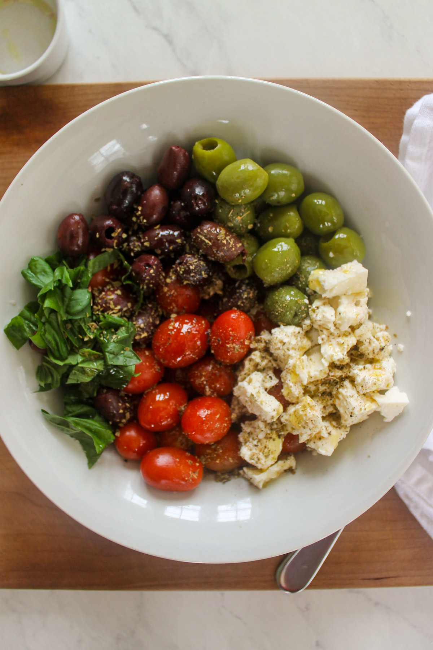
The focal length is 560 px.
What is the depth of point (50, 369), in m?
0.27
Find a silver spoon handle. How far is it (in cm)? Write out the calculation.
Position in the image: (304, 564)
Edges: (280, 588), (342, 528)
Size in the image = sqrt((342 - 280)^2 + (588 - 528)^2) = 86 px
True size ≈ 4.6 cm
Distance = focal length * true size / size in the image = 560 * 4.6 / 86 = 30.0 cm
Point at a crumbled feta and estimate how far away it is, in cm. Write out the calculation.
Position in the image: (269, 472)
Edges: (248, 479), (295, 462)
Size in the image = sqrt((295 - 248)^2 + (479 - 462)^2) = 50 px
True size ≈ 2.5 cm
Distance = focal length * true size / size in the image = 560 * 2.5 / 50 = 28.0 cm
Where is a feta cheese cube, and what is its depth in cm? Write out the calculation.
Position in the image: (339, 280)
Edges: (308, 285), (367, 276)
Size in the image = sqrt((367 - 308)^2 + (285 - 276)^2) = 60 px
True size ≈ 2.9 cm
Distance = focal length * true size / size in the image = 560 * 2.9 / 60 = 27.1 cm
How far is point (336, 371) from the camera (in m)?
0.27
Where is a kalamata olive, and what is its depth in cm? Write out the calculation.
Position in the image: (123, 195)
Edges: (117, 218), (130, 172)
Size in the image = sqrt((130 - 117)^2 + (218 - 172)^2) = 48 px
True size ≈ 2.4 cm
Distance = focal length * true size / size in the image = 560 * 2.4 / 48 = 28.0 cm
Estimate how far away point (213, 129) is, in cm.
27.3
